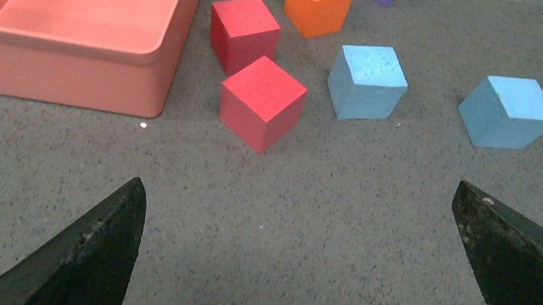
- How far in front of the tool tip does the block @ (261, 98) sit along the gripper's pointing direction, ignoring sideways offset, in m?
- 0.228 metres
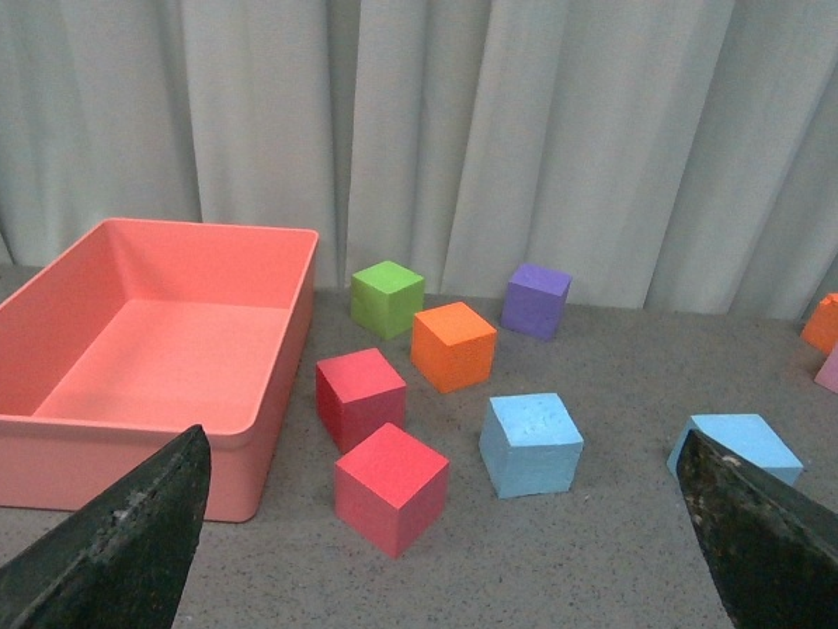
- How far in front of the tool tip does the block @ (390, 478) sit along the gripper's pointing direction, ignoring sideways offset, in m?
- 0.212 metres
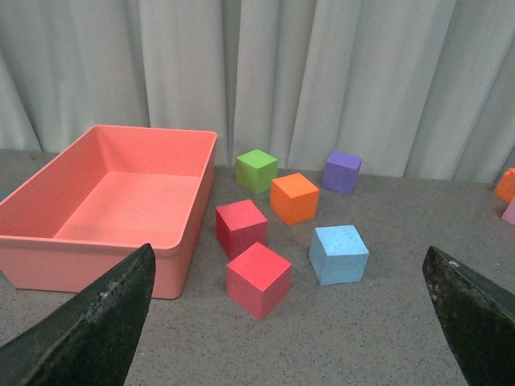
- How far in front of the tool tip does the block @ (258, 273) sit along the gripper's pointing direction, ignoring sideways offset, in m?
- 0.212 metres
